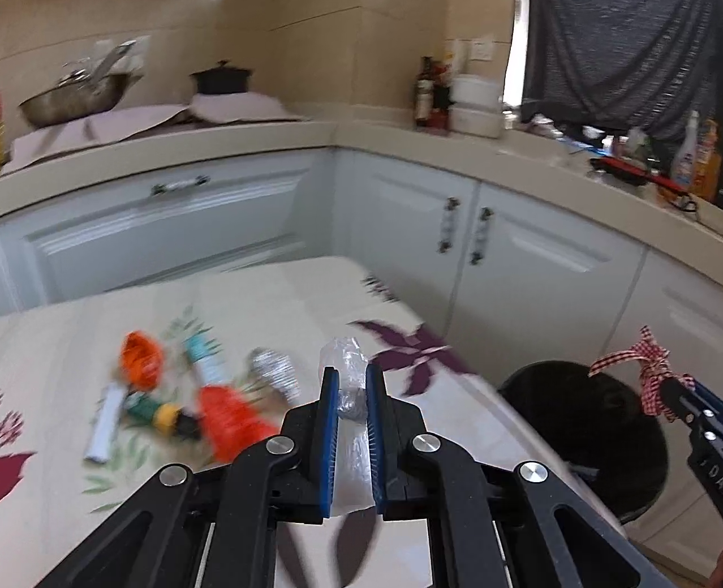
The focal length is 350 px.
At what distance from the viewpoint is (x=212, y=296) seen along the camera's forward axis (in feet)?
1.313

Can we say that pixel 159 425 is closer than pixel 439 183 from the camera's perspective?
Yes

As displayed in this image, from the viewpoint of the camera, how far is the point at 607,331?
1.674 ft

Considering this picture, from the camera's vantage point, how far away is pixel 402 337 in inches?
14.28

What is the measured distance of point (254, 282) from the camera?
43.7 cm

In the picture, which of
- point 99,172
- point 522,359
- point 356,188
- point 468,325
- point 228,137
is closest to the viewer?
point 99,172

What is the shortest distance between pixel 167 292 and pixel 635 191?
953 mm

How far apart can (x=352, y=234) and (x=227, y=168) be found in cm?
37.1

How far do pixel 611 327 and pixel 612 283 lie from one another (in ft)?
0.264

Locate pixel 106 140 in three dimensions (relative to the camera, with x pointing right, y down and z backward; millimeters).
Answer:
(-473, -287, -470)

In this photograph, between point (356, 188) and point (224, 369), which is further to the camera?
point (356, 188)

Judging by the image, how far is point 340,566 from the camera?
0.160 m

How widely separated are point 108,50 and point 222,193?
66.3 centimetres

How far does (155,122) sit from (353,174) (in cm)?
48.6

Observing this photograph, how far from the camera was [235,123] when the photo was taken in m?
0.647

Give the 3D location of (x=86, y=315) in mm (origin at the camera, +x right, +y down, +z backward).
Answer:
(-344, 28, -335)

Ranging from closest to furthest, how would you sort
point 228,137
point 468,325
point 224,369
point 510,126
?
point 224,369 → point 228,137 → point 468,325 → point 510,126

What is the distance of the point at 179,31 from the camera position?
2.591 ft

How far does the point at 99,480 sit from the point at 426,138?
719 mm

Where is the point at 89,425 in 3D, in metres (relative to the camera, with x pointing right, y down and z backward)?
(-0.228, 0.112, -0.210)

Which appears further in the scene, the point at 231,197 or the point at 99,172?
the point at 231,197

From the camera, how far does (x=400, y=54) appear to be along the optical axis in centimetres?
90.5

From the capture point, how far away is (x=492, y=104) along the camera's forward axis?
35.66 inches
